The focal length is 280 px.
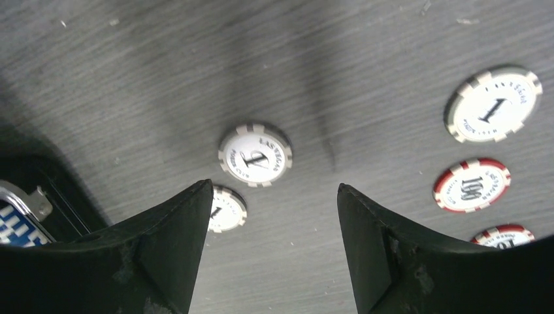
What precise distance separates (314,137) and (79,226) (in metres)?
0.149

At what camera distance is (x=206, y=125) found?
145mm

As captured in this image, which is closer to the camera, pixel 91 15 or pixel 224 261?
pixel 91 15

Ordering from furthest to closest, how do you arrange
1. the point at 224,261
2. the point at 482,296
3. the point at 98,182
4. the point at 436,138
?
the point at 224,261
the point at 98,182
the point at 436,138
the point at 482,296

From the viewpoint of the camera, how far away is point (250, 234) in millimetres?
196

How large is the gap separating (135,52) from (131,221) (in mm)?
76

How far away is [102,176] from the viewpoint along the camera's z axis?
167 millimetres

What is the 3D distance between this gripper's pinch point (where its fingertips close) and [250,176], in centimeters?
1.9

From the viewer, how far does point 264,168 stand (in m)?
0.157

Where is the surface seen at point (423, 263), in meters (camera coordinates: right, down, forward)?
(0.031, 0.023, 0.061)

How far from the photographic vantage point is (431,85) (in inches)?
5.07

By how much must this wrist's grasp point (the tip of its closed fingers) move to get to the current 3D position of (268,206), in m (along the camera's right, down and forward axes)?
(-0.004, 0.014, 0.029)

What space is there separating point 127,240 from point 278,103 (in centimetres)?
8.8

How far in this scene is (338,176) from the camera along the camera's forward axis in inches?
6.39

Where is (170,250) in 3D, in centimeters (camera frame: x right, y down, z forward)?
(-3.7, 3.1, 9.5)

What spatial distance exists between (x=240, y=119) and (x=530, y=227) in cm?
20.1

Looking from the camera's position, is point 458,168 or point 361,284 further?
point 458,168

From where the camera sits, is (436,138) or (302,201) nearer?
(436,138)

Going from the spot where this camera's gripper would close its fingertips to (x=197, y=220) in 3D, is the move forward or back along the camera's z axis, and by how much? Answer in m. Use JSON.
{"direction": "back", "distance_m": 0.023}

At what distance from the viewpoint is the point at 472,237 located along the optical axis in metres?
0.192

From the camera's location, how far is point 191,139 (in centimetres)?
15.0

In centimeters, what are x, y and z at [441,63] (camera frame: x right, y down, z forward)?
(7.1, -4.1, 12.2)

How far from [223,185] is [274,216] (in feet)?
0.132

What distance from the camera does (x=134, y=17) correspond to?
11.5 centimetres

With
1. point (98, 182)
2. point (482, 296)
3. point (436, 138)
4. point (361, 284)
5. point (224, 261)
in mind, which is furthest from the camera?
point (224, 261)

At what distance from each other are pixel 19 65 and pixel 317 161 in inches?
5.91

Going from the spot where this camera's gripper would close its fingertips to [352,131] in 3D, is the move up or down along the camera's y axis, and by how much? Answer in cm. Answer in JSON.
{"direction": "up", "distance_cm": 3.1}
